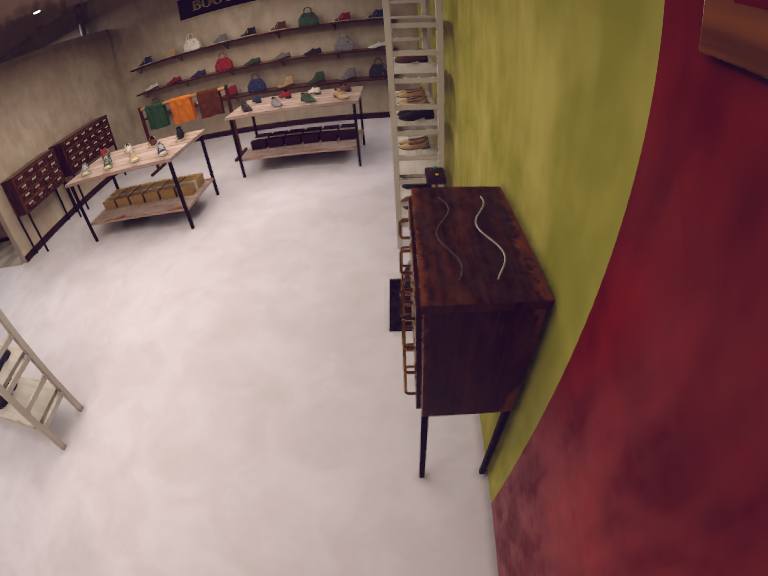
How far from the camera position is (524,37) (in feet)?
2.703

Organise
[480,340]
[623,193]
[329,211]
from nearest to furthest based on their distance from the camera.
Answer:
[623,193], [480,340], [329,211]

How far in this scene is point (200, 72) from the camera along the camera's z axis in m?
4.830

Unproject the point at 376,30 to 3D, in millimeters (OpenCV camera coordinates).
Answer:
(-109, -3729, 4674)

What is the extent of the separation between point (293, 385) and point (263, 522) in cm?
77.9

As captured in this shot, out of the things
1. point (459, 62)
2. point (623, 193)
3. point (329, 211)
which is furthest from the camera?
point (329, 211)

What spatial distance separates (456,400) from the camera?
3.661 ft

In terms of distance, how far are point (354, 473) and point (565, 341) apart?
1240 mm

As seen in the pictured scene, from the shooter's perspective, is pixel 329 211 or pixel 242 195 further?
pixel 242 195

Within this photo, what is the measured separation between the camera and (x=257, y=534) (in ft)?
4.559

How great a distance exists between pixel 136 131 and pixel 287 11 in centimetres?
350.2

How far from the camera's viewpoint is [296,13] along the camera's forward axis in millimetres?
4468

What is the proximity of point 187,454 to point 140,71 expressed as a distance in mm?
6322

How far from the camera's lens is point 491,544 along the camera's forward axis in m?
1.311

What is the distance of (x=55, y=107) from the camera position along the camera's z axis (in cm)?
354.4

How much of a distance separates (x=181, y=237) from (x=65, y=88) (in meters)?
3.629

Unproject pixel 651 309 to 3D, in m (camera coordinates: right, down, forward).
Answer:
(0.381, 0.031, 0.453)

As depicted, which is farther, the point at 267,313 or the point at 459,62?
the point at 267,313

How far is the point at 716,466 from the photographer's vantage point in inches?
11.17

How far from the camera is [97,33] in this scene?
157.07 inches

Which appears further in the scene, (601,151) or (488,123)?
(488,123)

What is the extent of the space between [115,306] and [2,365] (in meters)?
1.288

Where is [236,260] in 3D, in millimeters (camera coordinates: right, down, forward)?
(-1198, -223, 2945)
